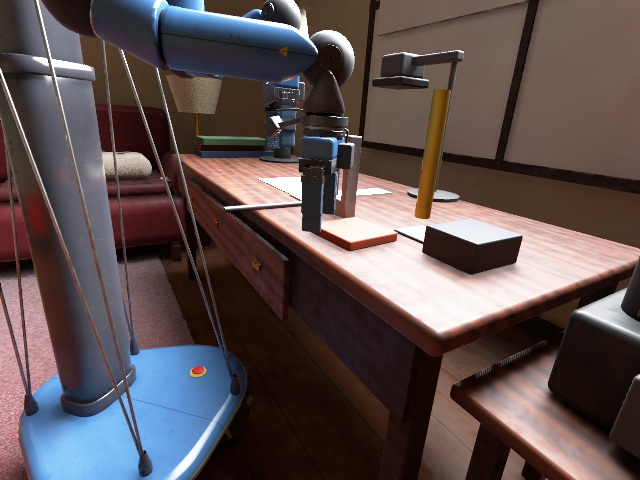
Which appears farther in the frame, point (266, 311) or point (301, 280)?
point (266, 311)

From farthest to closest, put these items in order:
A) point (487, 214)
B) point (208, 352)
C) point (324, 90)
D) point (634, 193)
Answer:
point (634, 193) → point (208, 352) → point (487, 214) → point (324, 90)

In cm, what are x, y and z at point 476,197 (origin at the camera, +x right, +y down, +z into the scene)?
(91.8, -24.9, 208.3)

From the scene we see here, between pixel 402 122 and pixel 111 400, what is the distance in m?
2.17

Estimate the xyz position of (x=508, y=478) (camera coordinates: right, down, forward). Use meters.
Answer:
(0.577, 0.730, 1.086)

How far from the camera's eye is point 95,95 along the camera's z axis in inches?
115.47

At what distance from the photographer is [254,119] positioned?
12.016 feet

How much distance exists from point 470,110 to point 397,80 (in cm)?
86.8

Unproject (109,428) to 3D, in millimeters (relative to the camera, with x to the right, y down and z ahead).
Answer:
(-509, 456, 859)

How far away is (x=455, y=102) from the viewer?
2.00m

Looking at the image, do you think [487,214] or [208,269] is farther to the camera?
[208,269]

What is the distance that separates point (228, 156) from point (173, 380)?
1.29 metres

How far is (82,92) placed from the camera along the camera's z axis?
735mm

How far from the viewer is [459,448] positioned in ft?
3.86

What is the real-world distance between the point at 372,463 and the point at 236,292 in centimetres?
124.8

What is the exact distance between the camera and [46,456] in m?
0.78

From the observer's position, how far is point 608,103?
140.7 cm

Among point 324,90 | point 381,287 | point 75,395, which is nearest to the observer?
point 324,90

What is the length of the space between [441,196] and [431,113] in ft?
2.35

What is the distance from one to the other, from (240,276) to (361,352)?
1767mm

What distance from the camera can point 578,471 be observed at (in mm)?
435

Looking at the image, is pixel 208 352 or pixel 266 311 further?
pixel 266 311

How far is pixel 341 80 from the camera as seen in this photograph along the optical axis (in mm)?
489
